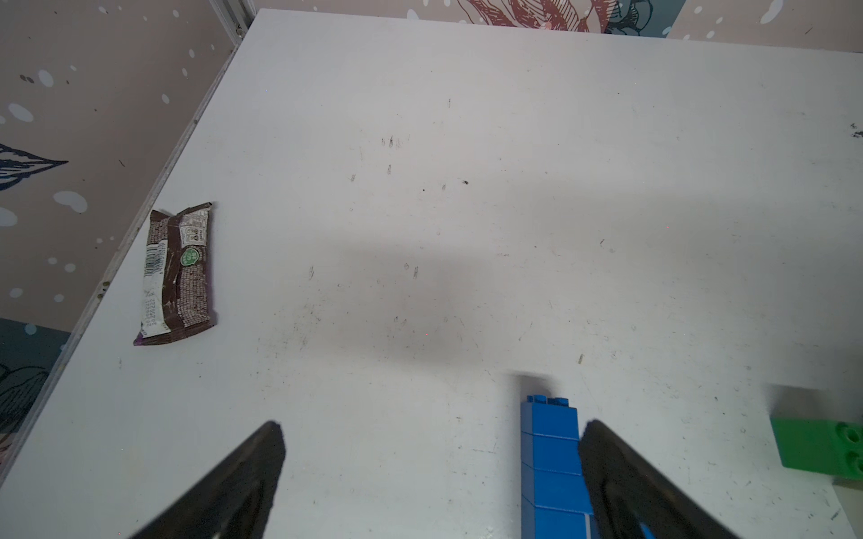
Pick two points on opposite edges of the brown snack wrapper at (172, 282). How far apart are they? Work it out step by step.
Actual size ≈ 11.2 cm
Edge pixels: (172, 216), (173, 341)
Apparent size = sqrt((173 - 172)^2 + (341 - 216)^2) = 125 px
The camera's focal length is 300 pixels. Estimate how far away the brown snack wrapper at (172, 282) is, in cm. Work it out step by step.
Depth = focal length * actual size / apparent size = 300 * 11.2 / 125 = 26.9 cm
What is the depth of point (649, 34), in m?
0.437
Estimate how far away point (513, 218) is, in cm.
30.7
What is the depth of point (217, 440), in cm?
23.4
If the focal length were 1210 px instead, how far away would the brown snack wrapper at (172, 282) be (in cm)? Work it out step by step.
Depth = focal length * actual size / apparent size = 1210 * 11.2 / 125 = 108.4 cm
